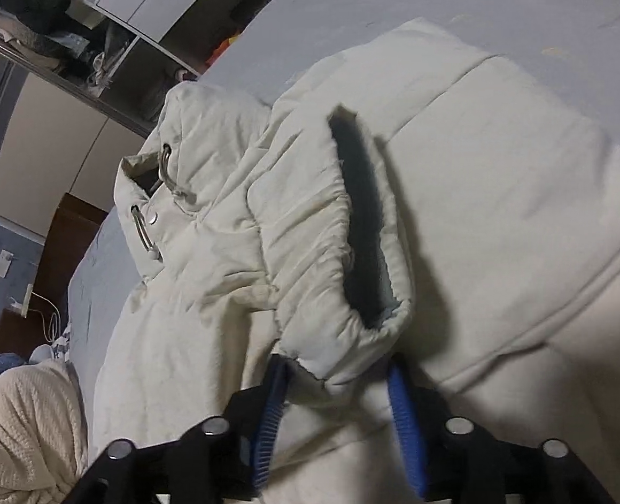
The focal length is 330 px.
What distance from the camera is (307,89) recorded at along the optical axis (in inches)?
10.74

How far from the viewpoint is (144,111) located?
1594 millimetres

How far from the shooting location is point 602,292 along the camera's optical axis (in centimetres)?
8.4

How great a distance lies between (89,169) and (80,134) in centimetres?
20.9

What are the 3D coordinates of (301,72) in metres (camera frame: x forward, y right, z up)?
(0.399, -0.017, 0.244)

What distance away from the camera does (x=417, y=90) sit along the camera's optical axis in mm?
159

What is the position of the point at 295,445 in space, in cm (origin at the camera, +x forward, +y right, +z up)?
(14.0, -0.9, -9.3)

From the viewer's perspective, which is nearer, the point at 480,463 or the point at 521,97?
the point at 480,463

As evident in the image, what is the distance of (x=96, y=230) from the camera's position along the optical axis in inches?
43.72

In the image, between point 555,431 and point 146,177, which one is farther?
point 146,177

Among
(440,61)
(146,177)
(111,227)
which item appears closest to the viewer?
(440,61)

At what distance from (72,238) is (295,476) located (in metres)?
1.369

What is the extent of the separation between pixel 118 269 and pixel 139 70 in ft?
4.466

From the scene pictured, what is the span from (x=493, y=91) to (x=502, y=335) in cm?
11.4

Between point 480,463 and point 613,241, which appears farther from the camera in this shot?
point 613,241

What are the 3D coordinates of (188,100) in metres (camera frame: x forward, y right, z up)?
(0.338, -0.144, 0.178)

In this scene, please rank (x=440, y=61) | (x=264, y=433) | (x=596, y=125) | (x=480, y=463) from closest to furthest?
(x=480, y=463) < (x=264, y=433) < (x=596, y=125) < (x=440, y=61)

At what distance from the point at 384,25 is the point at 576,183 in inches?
13.02

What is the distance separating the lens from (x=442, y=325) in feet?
0.379

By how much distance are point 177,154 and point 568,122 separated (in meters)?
0.340

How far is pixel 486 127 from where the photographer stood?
12.4 centimetres

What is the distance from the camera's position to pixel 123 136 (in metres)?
1.368

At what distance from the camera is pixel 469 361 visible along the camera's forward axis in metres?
0.107
